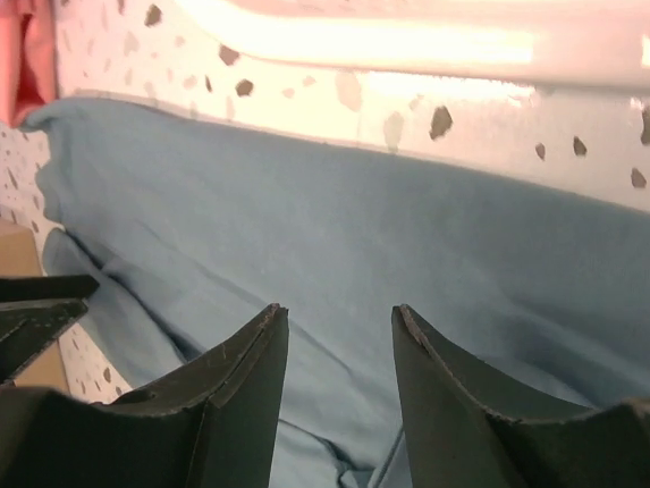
The surface at (335, 438) has a depth from the camera of 25.0 cm.
Along the camera's viewing axis, the surface at (259, 170) is 24.1 cm out.
The estimated distance from the surface at (293, 405) to the surface at (365, 330) is 8.4 cm.
Relative to the camera, the surface at (336, 362) sits at a depth of 23.5 cm.
Measured point to point, the surface at (607, 472) and the surface at (558, 353) are 13.9 cm apart.
